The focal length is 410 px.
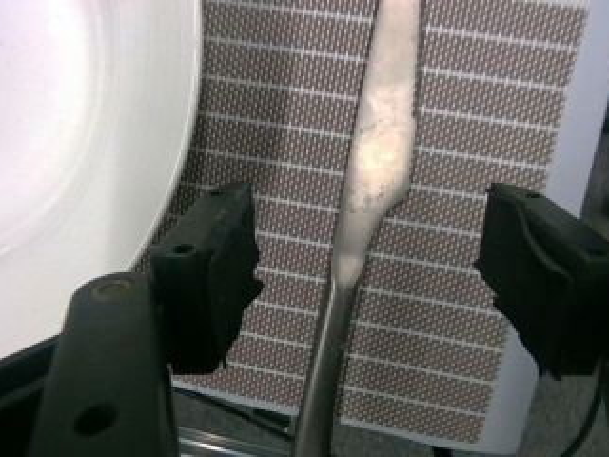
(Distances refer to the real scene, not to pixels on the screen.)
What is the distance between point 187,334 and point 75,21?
0.126 m

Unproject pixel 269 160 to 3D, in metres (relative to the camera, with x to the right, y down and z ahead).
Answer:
(-0.012, -0.024, 0.148)

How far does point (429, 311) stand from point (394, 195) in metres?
0.043

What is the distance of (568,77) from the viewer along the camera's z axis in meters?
0.123

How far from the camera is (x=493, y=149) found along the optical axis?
13.1 centimetres

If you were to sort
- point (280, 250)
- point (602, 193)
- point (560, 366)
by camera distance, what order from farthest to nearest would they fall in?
point (602, 193), point (280, 250), point (560, 366)

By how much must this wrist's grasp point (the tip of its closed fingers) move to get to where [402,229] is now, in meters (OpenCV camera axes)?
(0.014, -0.002, 0.031)

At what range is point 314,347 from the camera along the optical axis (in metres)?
0.153

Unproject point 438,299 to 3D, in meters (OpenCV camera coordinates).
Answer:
(0.048, 0.025, 0.143)

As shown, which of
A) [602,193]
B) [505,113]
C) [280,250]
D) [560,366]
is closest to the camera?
[560,366]

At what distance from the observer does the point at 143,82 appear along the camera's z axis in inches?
4.97

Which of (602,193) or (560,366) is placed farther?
(602,193)

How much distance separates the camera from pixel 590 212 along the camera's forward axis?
2.031 ft

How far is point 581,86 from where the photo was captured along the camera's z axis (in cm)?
12.3

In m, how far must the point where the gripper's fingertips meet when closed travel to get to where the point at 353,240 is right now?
0.035

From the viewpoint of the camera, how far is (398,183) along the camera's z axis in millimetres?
138

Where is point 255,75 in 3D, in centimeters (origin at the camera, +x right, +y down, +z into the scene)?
(-1.6, -5.3, 14.4)

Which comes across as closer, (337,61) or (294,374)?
(337,61)

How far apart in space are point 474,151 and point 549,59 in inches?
1.41

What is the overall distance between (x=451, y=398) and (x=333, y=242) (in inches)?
2.86

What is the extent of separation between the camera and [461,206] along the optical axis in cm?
13.6

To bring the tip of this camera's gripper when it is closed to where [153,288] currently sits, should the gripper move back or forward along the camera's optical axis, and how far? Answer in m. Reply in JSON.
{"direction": "back", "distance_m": 0.035}

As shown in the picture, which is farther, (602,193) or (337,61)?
(602,193)

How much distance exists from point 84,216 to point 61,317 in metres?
0.033

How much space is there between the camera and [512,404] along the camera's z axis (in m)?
0.143

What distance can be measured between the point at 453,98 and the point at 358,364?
100 millimetres

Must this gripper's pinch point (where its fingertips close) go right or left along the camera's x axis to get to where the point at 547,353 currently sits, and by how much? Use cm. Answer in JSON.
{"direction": "right", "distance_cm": 2.6}
